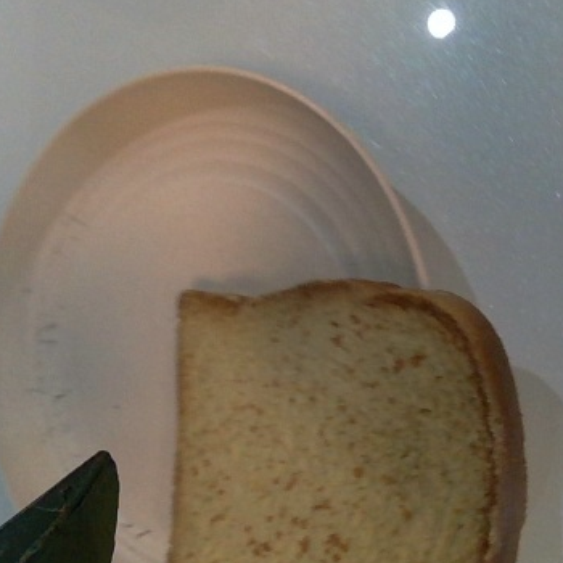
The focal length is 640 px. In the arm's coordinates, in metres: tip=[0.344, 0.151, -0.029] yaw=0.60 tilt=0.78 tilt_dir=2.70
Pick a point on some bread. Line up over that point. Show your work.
Bread: pixel (351, 464)
Where the gripper would land: (479, 457)
Offset right in the picture ≈ -0.042 m
Offset up in the picture ≈ -0.004 m
Picture right, in the arm's axes = (cos(yaw), sin(yaw)) = (cos(0.60), sin(0.60)) = (0.825, 0.565)
Picture up, in the arm's axes = (-sin(yaw), cos(yaw)) = (-0.565, 0.825)
Move = offset right × picture right + offset up × picture up = -0.042 × (0.825, 0.565) + (-0.004) × (-0.565, 0.825) = (-0.032, -0.027) m
Goal = tip + move = (0.344, 0.151) + (-0.032, -0.027) = (0.312, 0.124) m
Length of the move = √((-0.032)² + (-0.027)²) = 0.042 m
Lined up to begin with (within 0.02 m)? 0.042 ≥ 0.02, so no
